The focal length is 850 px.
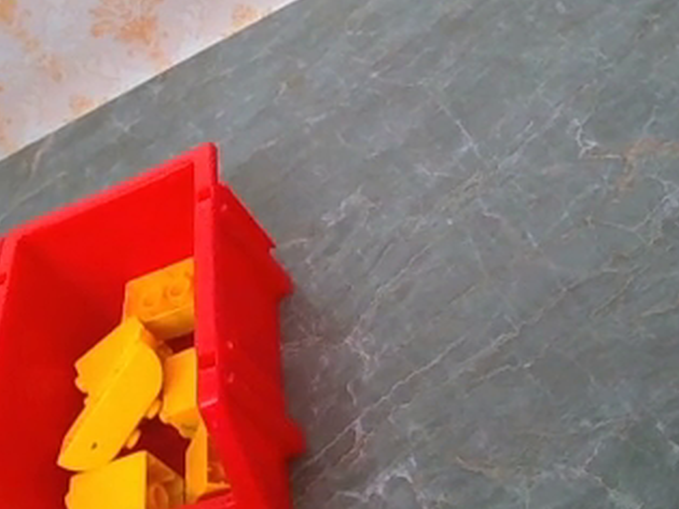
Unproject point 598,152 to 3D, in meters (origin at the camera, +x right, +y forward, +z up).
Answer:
(0.120, 0.392, 0.047)

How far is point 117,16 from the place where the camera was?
60.5 centimetres

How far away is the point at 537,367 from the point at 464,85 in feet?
0.60

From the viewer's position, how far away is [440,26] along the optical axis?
49.8cm

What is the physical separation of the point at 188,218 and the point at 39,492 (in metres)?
0.14

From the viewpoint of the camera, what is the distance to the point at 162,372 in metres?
0.37

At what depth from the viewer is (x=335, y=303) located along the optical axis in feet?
1.33

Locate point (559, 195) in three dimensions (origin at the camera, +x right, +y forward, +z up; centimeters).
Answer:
(10.1, 38.6, 2.7)

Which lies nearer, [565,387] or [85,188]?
[565,387]

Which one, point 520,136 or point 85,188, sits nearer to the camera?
point 520,136

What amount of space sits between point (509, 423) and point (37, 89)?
46.1 cm

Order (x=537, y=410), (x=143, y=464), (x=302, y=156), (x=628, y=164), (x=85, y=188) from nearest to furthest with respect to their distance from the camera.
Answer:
(x=537, y=410)
(x=143, y=464)
(x=628, y=164)
(x=302, y=156)
(x=85, y=188)

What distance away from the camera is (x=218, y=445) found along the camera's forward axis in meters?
0.30

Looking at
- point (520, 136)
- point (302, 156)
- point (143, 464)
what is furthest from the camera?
point (302, 156)

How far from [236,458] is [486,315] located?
0.13 metres

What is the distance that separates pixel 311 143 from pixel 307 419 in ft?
0.58

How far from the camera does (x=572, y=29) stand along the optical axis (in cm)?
44.9

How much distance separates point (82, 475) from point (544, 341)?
20.3cm

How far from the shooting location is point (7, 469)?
0.34 meters

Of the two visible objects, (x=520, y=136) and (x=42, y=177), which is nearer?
(x=520, y=136)

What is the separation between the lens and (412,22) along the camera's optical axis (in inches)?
20.24

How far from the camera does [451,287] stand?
0.38m

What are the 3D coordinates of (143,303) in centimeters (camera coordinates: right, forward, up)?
(-9.9, 42.5, -2.5)
